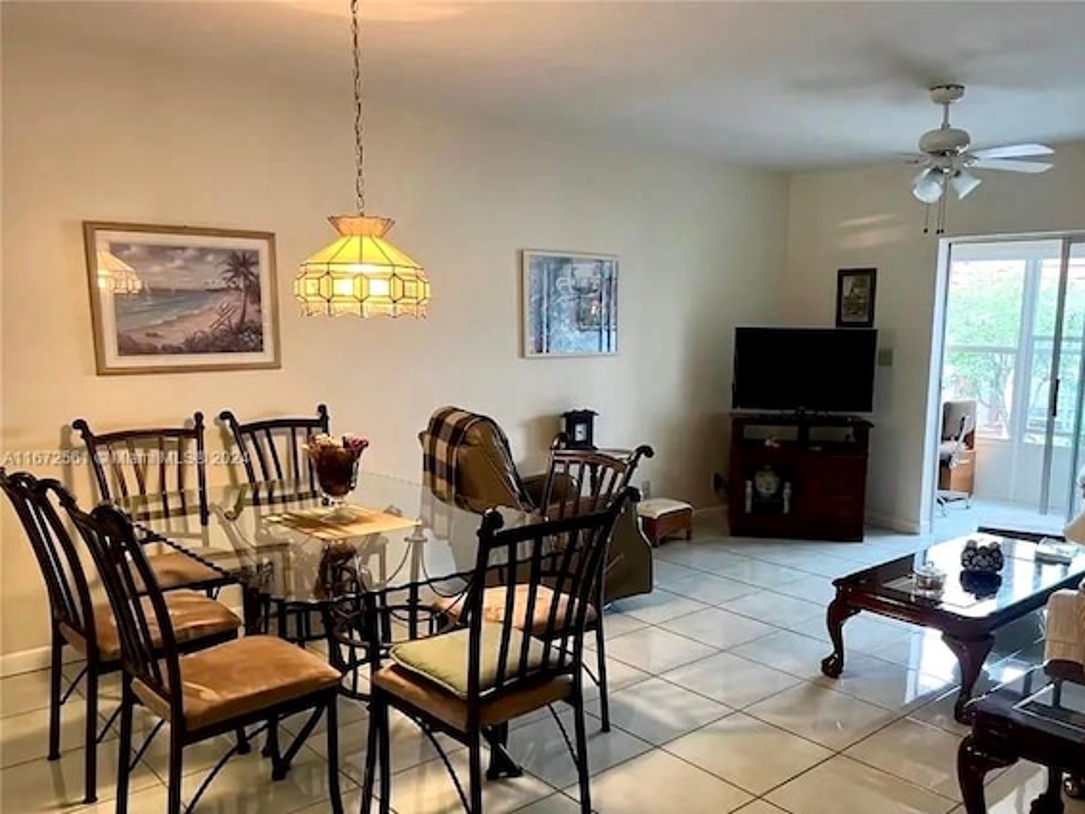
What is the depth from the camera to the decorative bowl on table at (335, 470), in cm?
314.8
